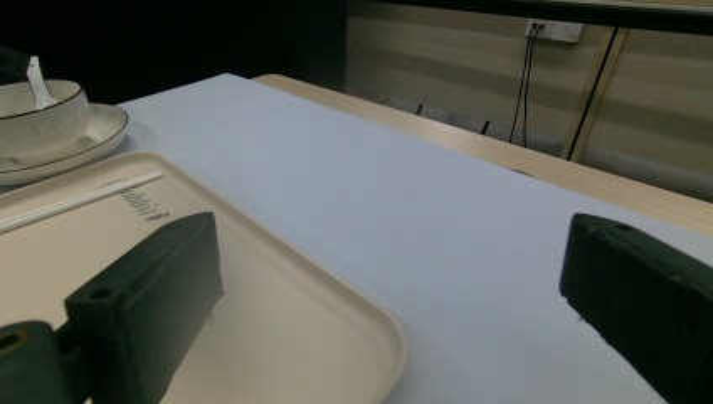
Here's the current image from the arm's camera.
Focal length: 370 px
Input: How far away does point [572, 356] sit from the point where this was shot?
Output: The depth is 212 millimetres.
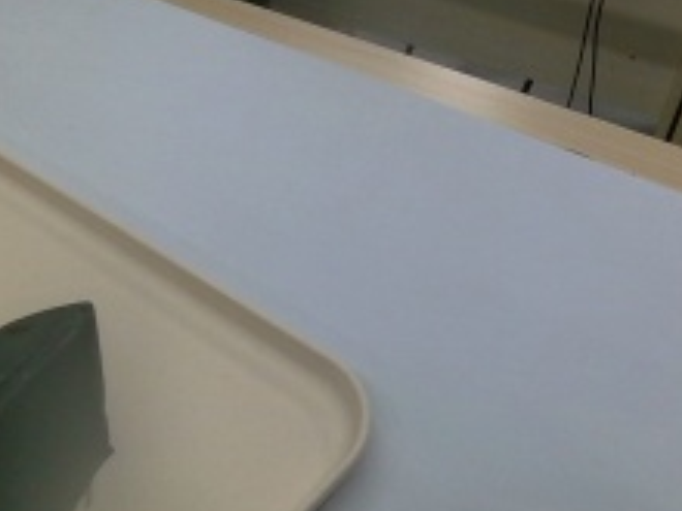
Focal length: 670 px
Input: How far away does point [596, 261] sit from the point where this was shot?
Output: The depth is 321 millimetres.
